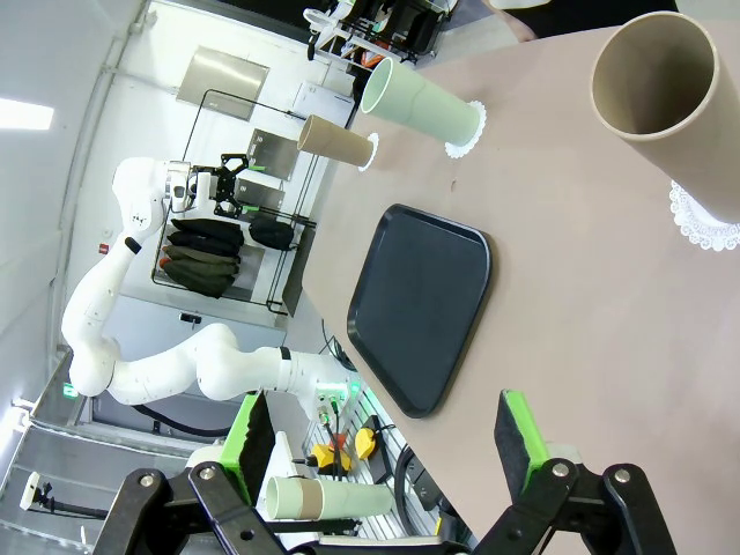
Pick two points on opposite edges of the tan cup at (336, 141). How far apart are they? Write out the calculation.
Actual span: about 7.1 cm
Opposite edges: (331, 157), (341, 127)
Span in the image = sqrt((341 - 331)^2 + (157 - 127)^2) = 32 px
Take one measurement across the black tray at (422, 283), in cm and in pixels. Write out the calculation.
Actual span: about 26.5 cm
Opposite edges: (385, 388), (446, 220)
Span in the image = sqrt((446 - 385)^2 + (388 - 220)^2) = 179 px
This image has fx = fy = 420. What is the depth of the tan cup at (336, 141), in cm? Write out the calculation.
Distance from the camera = focal length * actual span / span in the image = 420 * 7.1 / 32 = 93.2 cm
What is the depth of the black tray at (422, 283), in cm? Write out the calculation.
Distance from the camera = focal length * actual span / span in the image = 420 * 26.5 / 179 = 62.2 cm
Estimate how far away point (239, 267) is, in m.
4.364
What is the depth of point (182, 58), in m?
3.472
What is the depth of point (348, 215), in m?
0.961
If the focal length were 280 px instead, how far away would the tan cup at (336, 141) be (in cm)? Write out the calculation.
Distance from the camera = focal length * actual span / span in the image = 280 * 7.1 / 32 = 62.1 cm
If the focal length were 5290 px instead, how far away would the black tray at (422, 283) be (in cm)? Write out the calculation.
Distance from the camera = focal length * actual span / span in the image = 5290 * 26.5 / 179 = 783.2 cm
